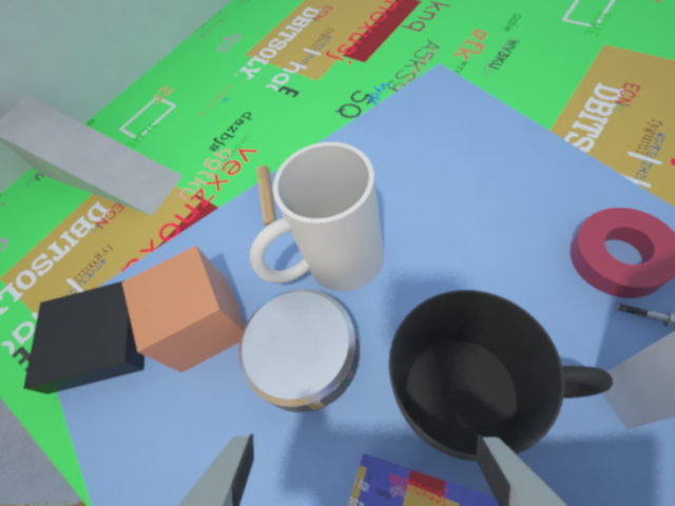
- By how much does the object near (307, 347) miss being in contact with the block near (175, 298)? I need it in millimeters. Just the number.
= 8
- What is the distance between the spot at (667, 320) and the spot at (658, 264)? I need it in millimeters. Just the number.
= 40
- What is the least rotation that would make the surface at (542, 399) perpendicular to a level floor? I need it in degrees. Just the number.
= 4
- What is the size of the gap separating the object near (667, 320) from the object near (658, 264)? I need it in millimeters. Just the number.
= 7
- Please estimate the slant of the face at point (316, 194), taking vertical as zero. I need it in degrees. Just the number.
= 0
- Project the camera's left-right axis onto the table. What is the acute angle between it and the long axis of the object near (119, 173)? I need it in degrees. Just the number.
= 26
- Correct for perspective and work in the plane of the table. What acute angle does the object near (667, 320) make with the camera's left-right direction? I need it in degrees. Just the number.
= 22
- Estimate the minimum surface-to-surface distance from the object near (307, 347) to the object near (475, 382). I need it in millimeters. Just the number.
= 29
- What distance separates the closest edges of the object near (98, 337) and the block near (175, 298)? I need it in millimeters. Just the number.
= 16
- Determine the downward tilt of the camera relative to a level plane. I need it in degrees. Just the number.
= 59
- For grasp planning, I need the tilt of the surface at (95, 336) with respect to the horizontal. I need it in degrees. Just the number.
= 0
